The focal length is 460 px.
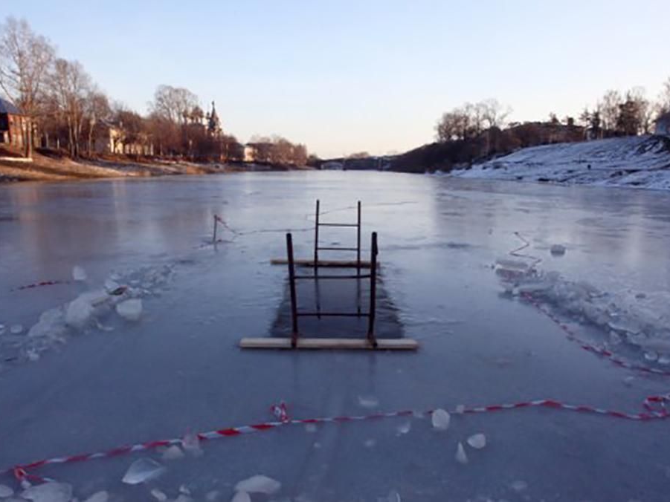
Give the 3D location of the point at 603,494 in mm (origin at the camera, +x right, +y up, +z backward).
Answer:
(1457, -1321, -2477)

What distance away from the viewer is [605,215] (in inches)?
651

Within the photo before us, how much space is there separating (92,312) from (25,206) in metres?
16.6

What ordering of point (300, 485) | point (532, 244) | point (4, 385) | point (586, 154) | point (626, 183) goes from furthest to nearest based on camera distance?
1. point (586, 154)
2. point (626, 183)
3. point (532, 244)
4. point (4, 385)
5. point (300, 485)

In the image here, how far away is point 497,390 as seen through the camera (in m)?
3.60

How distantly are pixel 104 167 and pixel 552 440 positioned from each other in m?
64.8

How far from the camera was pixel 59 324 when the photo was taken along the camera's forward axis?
4967 mm

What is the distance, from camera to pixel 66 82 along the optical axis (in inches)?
2153

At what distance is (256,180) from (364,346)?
55.4 meters

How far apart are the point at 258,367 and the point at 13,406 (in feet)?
5.82

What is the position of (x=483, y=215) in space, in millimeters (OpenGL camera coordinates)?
(5382, 1275, -16610)

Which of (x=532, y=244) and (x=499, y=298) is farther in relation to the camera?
(x=532, y=244)

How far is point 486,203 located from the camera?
22416 mm

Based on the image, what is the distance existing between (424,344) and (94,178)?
54644 mm

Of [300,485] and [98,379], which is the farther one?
[98,379]

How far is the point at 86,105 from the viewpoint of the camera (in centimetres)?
6350

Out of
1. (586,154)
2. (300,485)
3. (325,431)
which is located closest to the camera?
(300,485)

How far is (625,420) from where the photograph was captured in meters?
3.16

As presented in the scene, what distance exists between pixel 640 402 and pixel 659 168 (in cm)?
5219

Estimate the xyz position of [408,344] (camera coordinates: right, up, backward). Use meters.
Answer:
(0.71, -0.90, -4.44)

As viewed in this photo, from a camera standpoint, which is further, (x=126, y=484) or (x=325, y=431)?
(x=325, y=431)

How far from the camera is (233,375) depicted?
387cm

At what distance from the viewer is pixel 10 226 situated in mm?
12783
